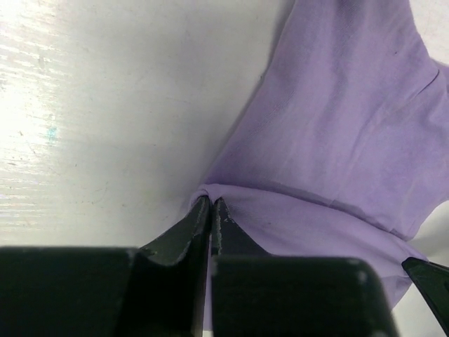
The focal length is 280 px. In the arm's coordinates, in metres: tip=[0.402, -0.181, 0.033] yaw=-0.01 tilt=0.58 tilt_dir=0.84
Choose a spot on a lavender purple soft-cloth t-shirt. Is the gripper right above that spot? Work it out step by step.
Lavender purple soft-cloth t-shirt: pixel (331, 168)
Where the gripper would land: (200, 184)
Offset right in the image ≈ 0.097 m
Offset up in the image ≈ -0.004 m
Image right, in the arm's axes = (cos(yaw), sin(yaw)) = (cos(-0.01), sin(-0.01)) = (1.000, -0.010)
Image up, in the arm's axes = (-sin(yaw), cos(yaw)) = (0.010, 1.000)
Move = offset right × image right + offset up × image up = 0.097 × (1.000, -0.010) + (-0.004) × (0.010, 1.000) = (0.097, -0.005) m
Target = tip + move = (0.402, -0.181) + (0.097, -0.005) = (0.499, -0.186) m
Distance to move = √(0.097² + (-0.005)²) = 0.097 m
Lined up (within 0.02 m)? 0.097 ≥ 0.02, so no
